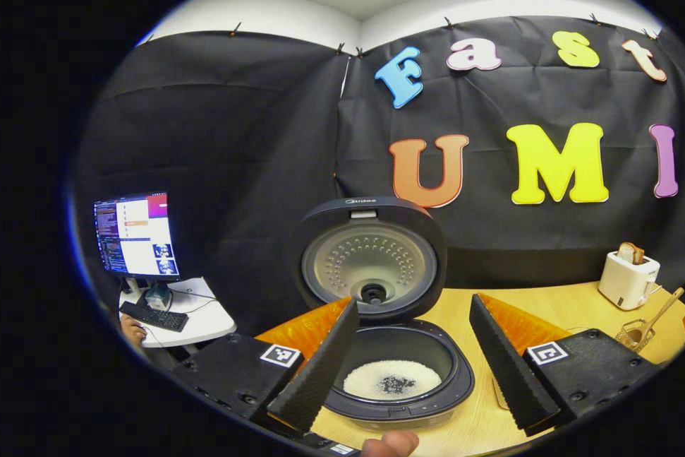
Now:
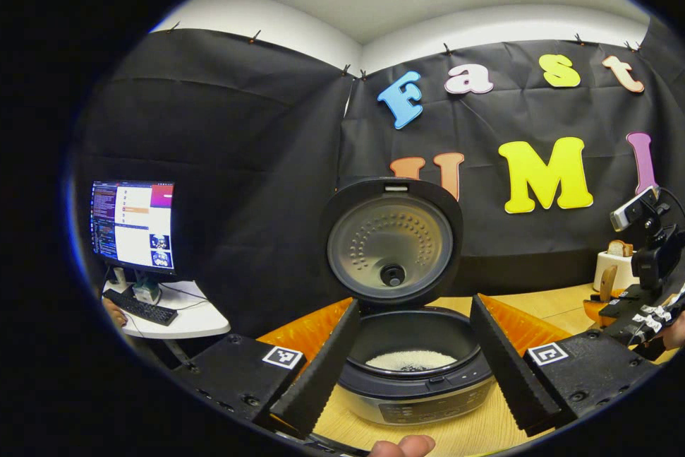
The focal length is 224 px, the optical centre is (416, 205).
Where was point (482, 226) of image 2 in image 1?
[485, 216]
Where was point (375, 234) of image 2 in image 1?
[351, 255]
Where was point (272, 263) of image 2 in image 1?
[274, 255]
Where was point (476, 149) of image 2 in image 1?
[482, 131]
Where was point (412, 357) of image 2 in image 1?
[397, 366]
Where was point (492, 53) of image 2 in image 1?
[499, 27]
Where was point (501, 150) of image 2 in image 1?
[509, 133]
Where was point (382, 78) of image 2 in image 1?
[380, 55]
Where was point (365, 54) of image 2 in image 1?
[363, 30]
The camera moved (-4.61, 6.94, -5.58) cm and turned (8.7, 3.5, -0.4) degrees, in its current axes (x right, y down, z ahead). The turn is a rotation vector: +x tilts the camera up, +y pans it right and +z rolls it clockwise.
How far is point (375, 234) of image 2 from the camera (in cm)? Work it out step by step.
In image 1: (351, 255)
Lens distortion: too large to triangulate
Depth ≈ 31.8 cm
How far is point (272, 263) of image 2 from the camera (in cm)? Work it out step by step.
In image 1: (274, 255)
Lens distortion: too large to triangulate
Depth ≈ 74.3 cm
